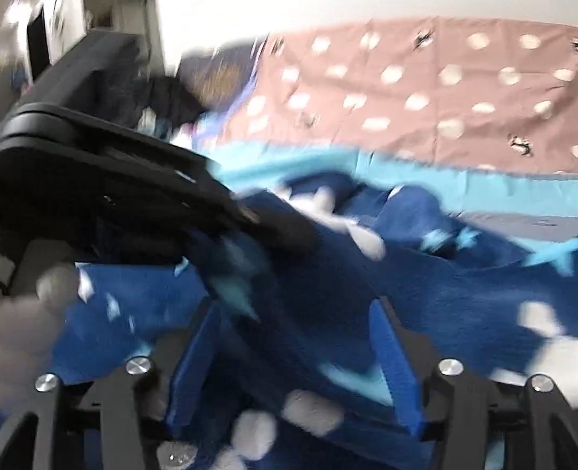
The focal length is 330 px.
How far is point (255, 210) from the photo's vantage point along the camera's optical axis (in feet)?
0.49

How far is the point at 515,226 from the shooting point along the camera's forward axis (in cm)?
32.6

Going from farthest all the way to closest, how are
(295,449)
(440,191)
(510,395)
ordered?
(440,191), (295,449), (510,395)

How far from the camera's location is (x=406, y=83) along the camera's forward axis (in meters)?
0.94

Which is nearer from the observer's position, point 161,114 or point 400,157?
point 400,157

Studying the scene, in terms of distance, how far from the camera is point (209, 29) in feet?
4.80

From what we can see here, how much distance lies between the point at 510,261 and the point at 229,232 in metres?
0.22

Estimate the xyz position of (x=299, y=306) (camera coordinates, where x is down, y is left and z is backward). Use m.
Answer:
(0.036, -0.005, -0.164)

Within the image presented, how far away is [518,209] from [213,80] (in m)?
1.31

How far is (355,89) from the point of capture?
100.2 centimetres

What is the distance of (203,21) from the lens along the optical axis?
146.5 cm

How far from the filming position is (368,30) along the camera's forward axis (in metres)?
1.05

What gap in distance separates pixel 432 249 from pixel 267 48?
4.255 ft

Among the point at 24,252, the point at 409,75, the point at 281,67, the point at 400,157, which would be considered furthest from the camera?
the point at 281,67

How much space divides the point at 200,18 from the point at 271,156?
1283mm

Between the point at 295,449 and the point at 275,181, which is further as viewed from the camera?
the point at 275,181

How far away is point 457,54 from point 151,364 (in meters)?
1.18

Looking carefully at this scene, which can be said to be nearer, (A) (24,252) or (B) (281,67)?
(A) (24,252)

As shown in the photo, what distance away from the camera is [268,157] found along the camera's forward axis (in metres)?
0.77

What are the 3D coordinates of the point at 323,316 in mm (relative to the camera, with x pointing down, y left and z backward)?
(41, -18, -164)

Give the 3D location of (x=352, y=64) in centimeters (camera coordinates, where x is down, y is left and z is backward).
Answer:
(-60.4, -22.6, -104.8)

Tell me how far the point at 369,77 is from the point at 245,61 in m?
0.58

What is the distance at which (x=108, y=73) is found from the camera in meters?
0.12
